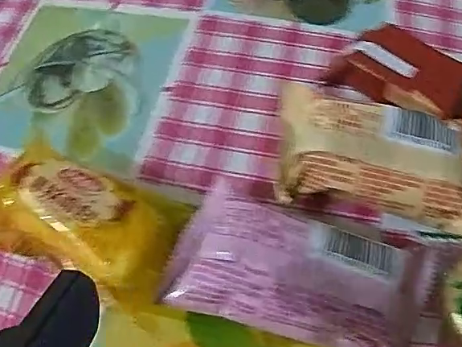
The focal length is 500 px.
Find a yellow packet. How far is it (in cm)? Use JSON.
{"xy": [68, 213], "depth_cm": 17.6}
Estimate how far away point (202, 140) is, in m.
0.26
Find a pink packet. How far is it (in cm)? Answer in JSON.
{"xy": [251, 264], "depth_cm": 17.7}
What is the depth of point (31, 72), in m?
0.28
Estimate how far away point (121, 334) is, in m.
0.20
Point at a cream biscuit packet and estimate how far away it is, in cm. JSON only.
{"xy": [403, 162], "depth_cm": 21.7}
